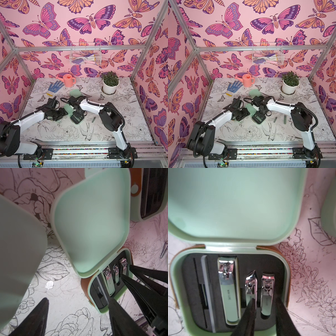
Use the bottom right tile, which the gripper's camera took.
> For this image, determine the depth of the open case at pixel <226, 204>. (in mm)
77 mm, roughly.
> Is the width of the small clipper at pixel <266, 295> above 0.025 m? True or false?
false
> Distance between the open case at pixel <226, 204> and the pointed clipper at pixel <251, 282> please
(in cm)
7.1 cm or so.
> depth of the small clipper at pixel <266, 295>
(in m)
I'd estimate 0.103 m.
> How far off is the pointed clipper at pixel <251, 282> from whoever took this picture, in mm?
Around 97 mm.
